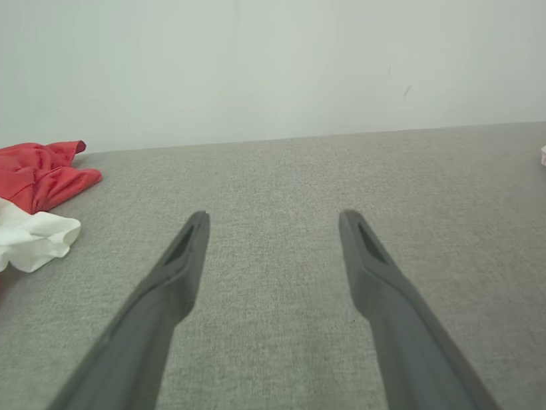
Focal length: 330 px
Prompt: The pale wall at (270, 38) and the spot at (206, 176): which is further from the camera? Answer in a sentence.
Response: Of the pair the pale wall at (270, 38) and the spot at (206, 176), the one farther out is the pale wall at (270, 38).

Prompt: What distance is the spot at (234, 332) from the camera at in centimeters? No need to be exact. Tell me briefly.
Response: The depth of the spot at (234, 332) is 17 cm.

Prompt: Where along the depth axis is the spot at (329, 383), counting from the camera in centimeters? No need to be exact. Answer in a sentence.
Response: The distance between the lens and the spot at (329, 383) is 15 cm.

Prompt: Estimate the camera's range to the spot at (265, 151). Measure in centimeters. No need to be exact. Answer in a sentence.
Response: The spot at (265, 151) appears at a camera distance of 35 cm.

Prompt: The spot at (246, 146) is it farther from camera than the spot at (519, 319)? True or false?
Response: true

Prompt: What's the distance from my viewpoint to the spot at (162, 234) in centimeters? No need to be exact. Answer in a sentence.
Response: The distance from the camera to the spot at (162, 234) is 24 cm.

